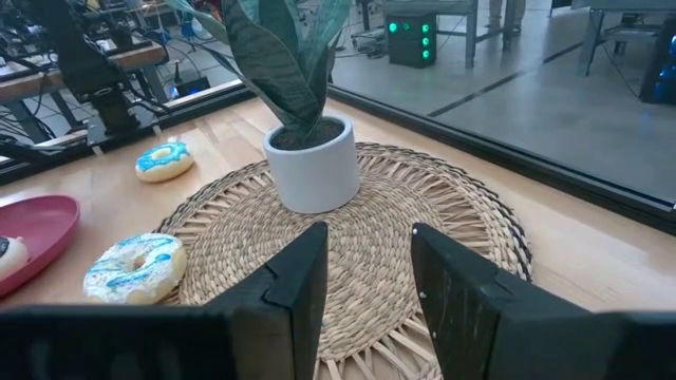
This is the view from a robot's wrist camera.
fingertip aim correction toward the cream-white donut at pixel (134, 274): 18cm left and 12cm down.
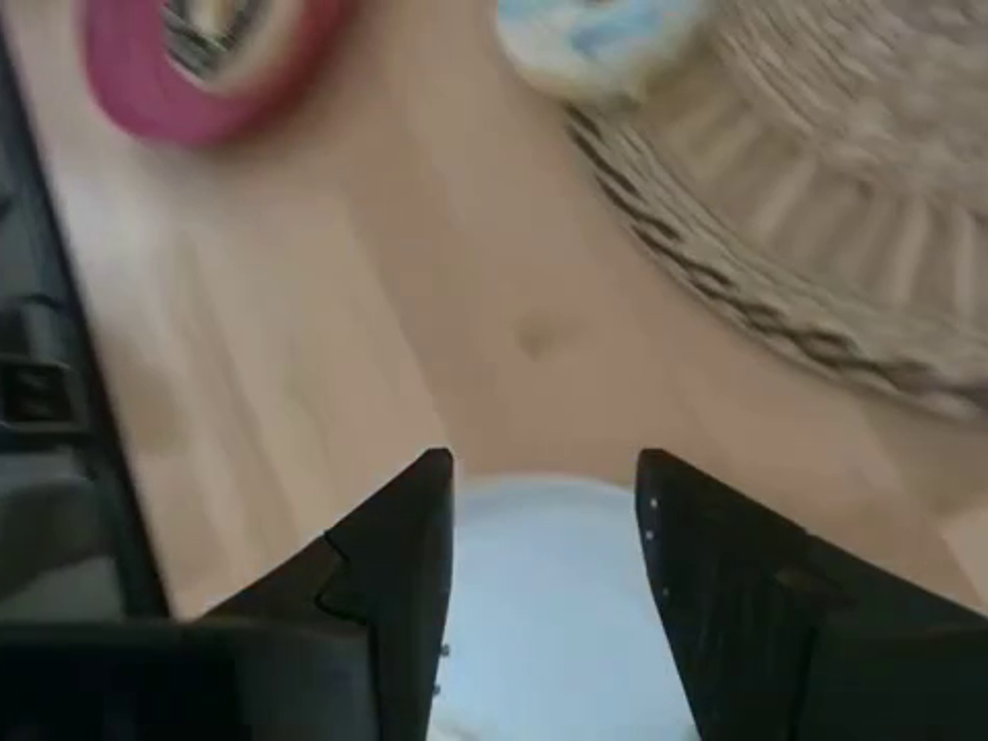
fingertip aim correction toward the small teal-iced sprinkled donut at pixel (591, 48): 2cm right and 8cm up.
